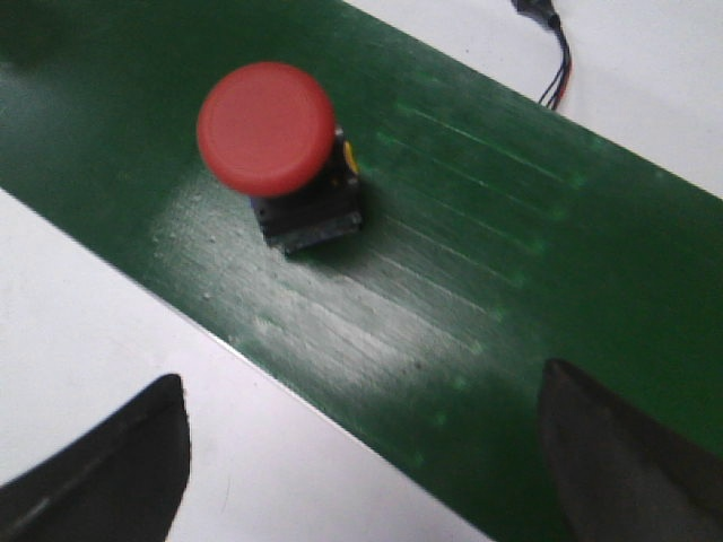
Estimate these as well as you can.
1. hand lined up w/ the red button to within 3.3 cm? True or false?
False.
2. Along the line the hand is pointing, how far ahead of the fingertips does the red button lie in centimeters?
About 6.1 cm.
